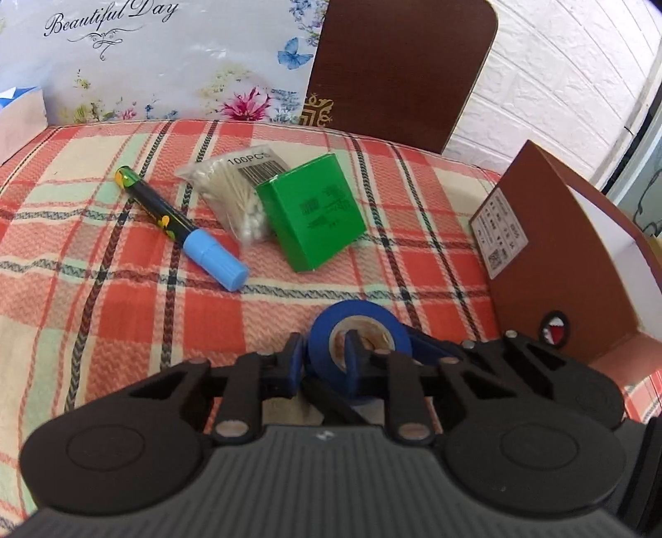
spatial distance the blue cap seen at (215, 260) to the green box seen at (315, 215) (cm)	7
depth at the floral bag seen at (166, 62) (cm)	25
the blue cap seen at (215, 260) depth (from camera) (cm)	17
the brown cardboard box seen at (550, 257) observed depth (cm)	17
the green box seen at (315, 215) z distance from camera (cm)	19
nearest pick (the spot at pixel (509, 246), the spot at pixel (122, 256))	spot at pixel (122, 256)
the blue tape roll seen at (323, 339) depth value (cm)	14
